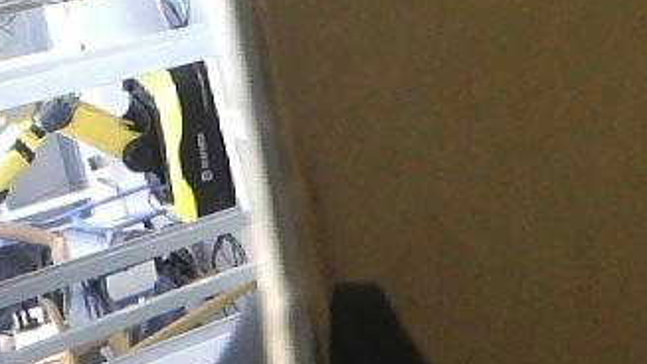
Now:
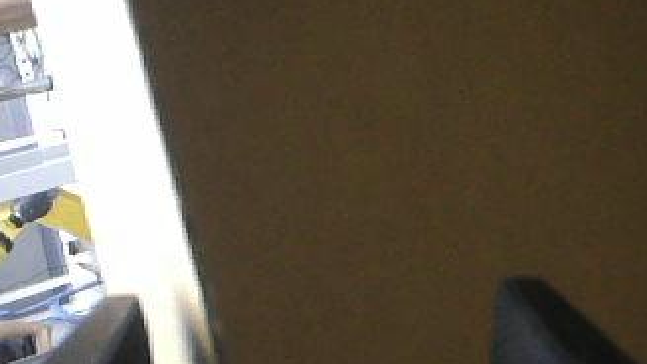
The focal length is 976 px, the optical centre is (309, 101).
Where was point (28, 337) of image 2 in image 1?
[46, 245]
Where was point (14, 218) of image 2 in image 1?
[36, 129]
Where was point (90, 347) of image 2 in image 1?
on the gripper
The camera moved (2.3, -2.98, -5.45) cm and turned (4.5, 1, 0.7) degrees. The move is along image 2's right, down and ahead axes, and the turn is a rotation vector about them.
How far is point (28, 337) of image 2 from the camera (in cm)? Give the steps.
In image 1: (46, 245)
Lens distortion: small
Corrected for the turn = (46, 245) rotated by (-4.5, -1, -0.7) degrees = (26, 329)
Shift in y = 329 - 337 = -8 px, too small to triangulate
Depth by eye ≈ 318.0 cm
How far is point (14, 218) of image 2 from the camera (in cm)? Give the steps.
In image 1: (36, 129)
Lens distortion: small
Corrected for the turn = (36, 129) rotated by (-4.5, -1, -0.7) degrees = (17, 210)
Shift in y = 210 - 218 = -8 px, too small to triangulate
Depth by eye ≈ 284.9 cm
